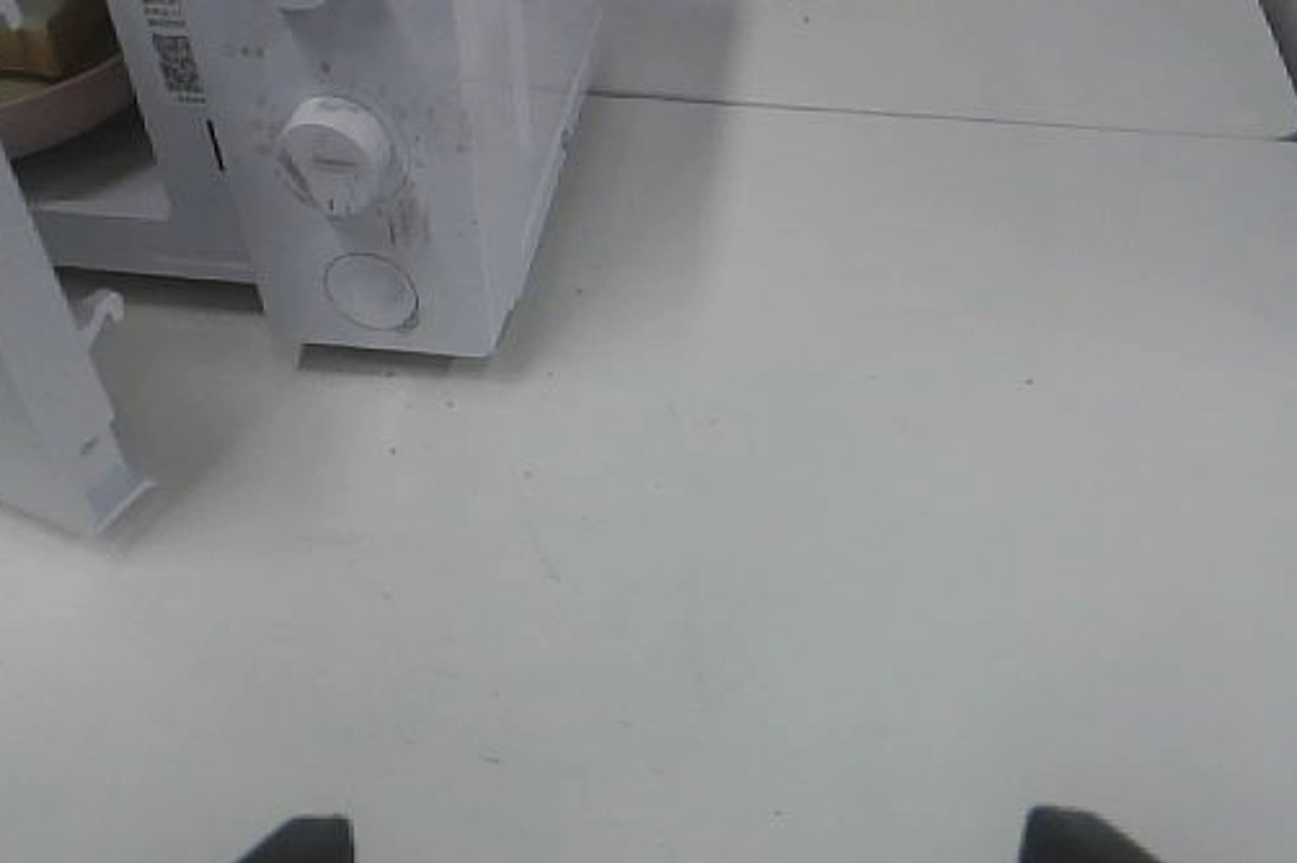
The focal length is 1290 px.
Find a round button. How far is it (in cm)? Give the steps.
Location: (370, 290)
Edges: (326, 291), (414, 291)
Size in pixels = 414 - 326 = 88 px
Physical size ~ 3.6 cm
Distance from the camera = focal length * physical size / size in pixels = 1290 * 3.6 / 88 = 52.8 cm
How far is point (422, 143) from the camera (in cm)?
45.6
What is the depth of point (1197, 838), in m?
0.405
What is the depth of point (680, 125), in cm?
68.5
